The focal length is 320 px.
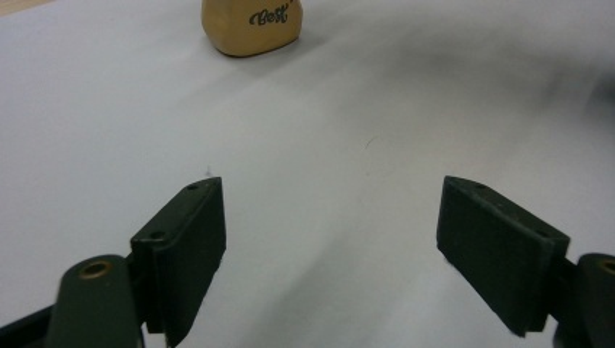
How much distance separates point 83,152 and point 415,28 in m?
0.30

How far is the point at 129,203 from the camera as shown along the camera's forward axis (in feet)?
0.56

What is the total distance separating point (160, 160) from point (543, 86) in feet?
0.96

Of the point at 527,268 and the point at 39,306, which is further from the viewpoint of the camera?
the point at 39,306

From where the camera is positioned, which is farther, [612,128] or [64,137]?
[612,128]

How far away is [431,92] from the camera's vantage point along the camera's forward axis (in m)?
0.24

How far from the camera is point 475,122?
22.1cm

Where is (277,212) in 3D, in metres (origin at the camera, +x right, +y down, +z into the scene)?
(-0.015, 0.021, 0.170)

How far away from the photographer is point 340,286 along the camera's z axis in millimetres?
147

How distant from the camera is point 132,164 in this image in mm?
188

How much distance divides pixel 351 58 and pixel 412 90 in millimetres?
60

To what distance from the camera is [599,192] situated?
186mm

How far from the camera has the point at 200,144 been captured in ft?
0.65

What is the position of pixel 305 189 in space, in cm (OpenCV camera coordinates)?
(0.0, 0.9, 18.0)

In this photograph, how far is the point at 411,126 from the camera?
216 millimetres

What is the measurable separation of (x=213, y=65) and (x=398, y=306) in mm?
218

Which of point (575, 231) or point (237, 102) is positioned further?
point (237, 102)
